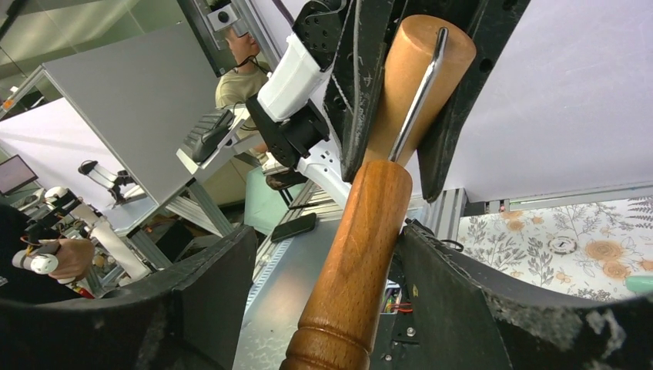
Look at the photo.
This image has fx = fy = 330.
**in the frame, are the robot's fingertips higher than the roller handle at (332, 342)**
Yes.

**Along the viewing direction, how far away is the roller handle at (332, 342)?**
As far as I can tell, the roller handle at (332, 342) is 10.6 centimeters from the camera.

